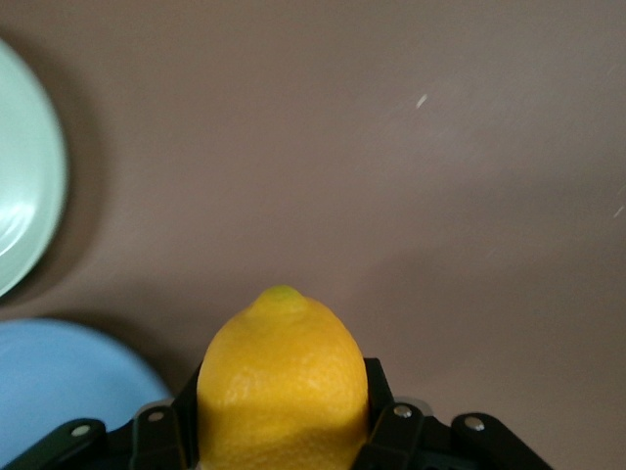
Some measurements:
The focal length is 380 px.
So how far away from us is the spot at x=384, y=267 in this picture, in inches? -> 10.5 in
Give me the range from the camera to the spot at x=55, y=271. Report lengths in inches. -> 10.4 in
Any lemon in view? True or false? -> true
